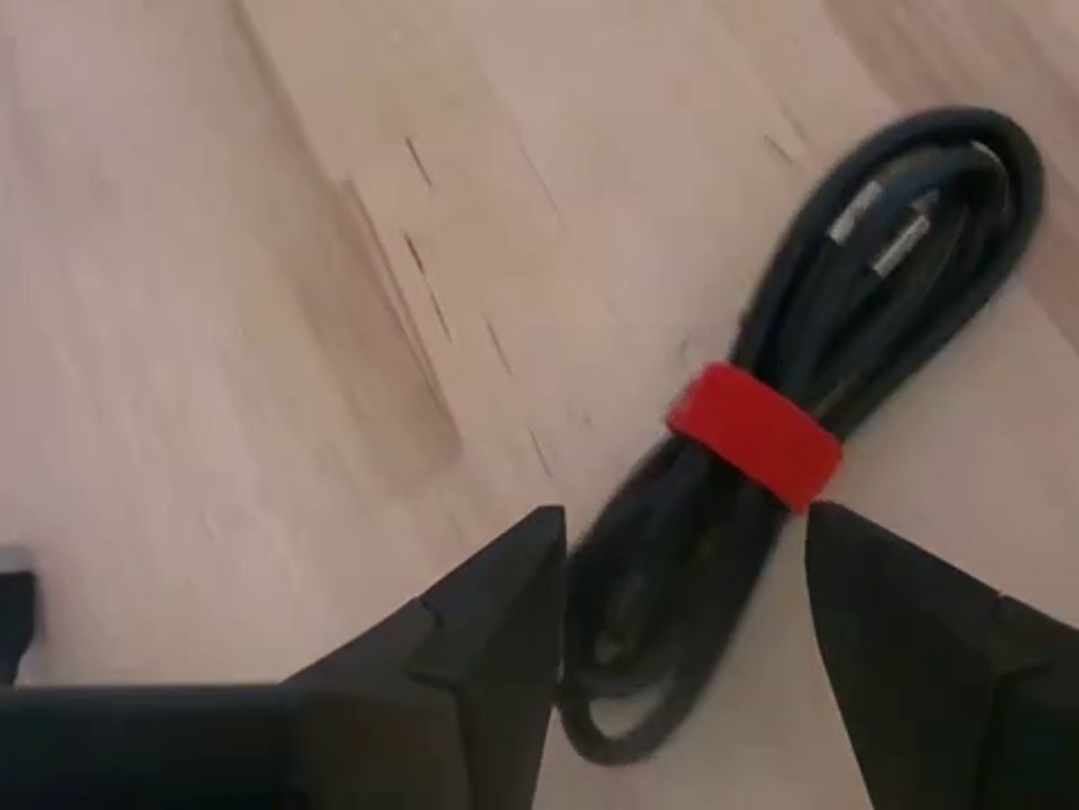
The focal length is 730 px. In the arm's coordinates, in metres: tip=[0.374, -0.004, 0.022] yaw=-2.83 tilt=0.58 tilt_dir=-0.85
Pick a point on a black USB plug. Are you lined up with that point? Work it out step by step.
Black USB plug: at (3, 606)
Where the gripper would land: (704, 533)
Offset right in the picture ≈ -0.162 m
Offset up in the picture ≈ -0.017 m
Picture right, in the arm's axes = (cos(yaw), sin(yaw)) = (cos(-2.83), sin(-2.83)) = (-0.952, -0.307)
Picture up, in the arm's axes = (-sin(yaw), cos(yaw)) = (0.307, -0.952)
Move = offset right * picture right + offset up * picture up = -0.162 * (-0.952, -0.307) + (-0.017) * (0.307, -0.952) = (0.149, 0.066) m
Goal = tip + move = (0.374, -0.004) + (0.149, 0.066) = (0.523, 0.062) m
Distance to move = sqrt(0.149^2 + 0.066^2) = 0.163 m
Lined up (within 0.02 m)? 0.163 >= 0.02, so no
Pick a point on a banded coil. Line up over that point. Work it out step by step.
Banded coil: at (812, 487)
Where the gripper would land: (704, 533)
Offset right in the picture ≈ 0.017 m
Offset up in the picture ≈ 0.007 m
Picture right, in the arm's axes = (cos(yaw), sin(yaw)) = (cos(-2.83), sin(-2.83)) = (-0.952, -0.307)
Picture up, in the arm's axes = (-sin(yaw), cos(yaw)) = (0.307, -0.952)
Move = offset right * picture right + offset up * picture up = 0.017 * (-0.952, -0.307) + 0.007 * (0.307, -0.952) = (-0.014, -0.012) m
Goal = tip + move = (0.374, -0.004) + (-0.014, -0.012) = (0.360, -0.016) m
Distance to move = sqrt((-0.014)^2 + (-0.012)^2) = 0.018 m
Lined up before moving (within 0.02 m)? 0.018 < 0.02, so yes
